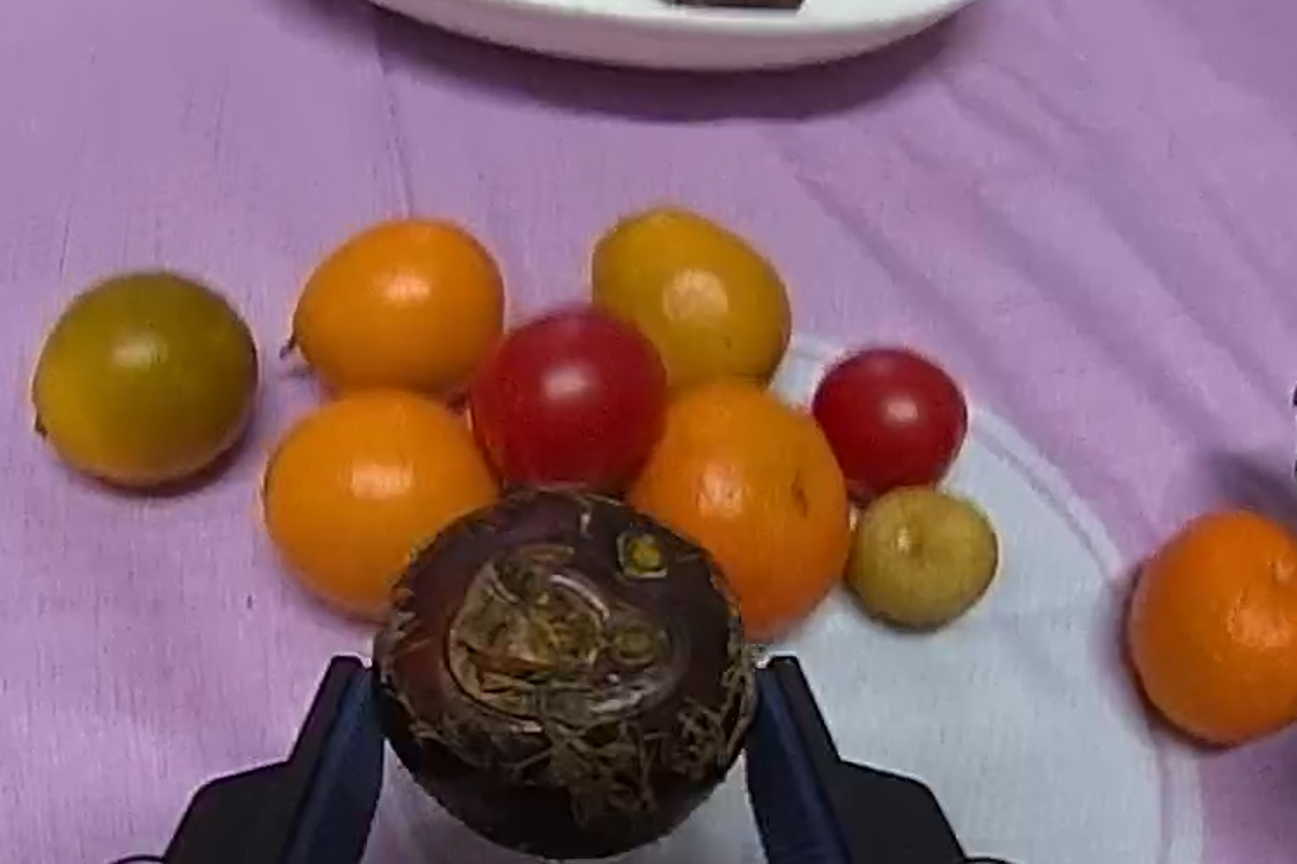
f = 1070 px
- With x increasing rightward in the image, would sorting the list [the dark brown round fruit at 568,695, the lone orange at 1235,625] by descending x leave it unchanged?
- No
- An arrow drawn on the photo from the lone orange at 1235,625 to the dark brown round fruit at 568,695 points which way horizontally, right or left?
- Left
